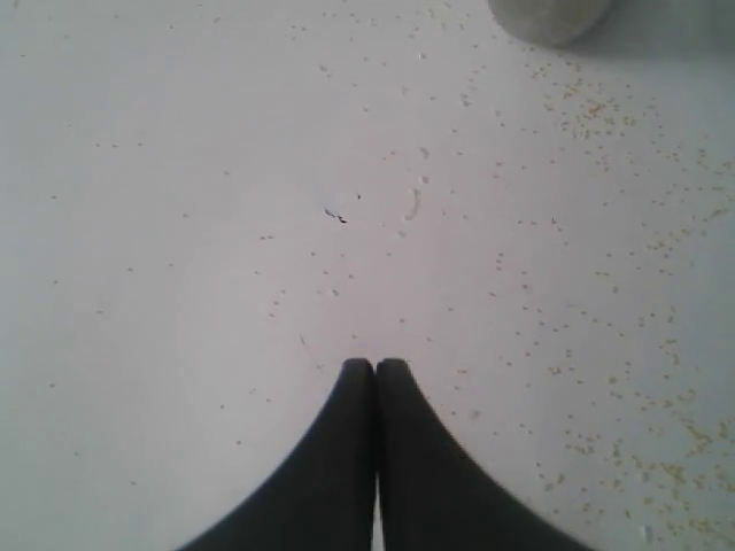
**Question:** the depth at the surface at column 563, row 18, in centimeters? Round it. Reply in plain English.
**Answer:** The distance between the lens and the surface at column 563, row 18 is 29 centimeters.

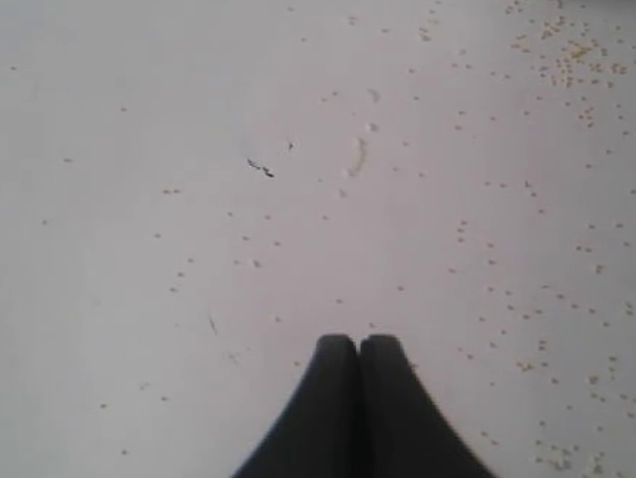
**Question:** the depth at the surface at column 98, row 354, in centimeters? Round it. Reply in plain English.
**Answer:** The distance between the lens and the surface at column 98, row 354 is 30 centimeters.

